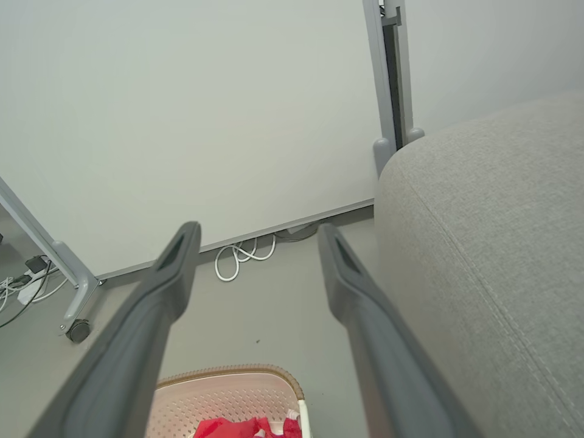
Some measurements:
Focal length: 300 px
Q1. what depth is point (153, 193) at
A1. 75.1 centimetres

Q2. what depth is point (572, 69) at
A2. 66.5 centimetres

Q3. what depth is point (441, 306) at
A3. 28.8 centimetres

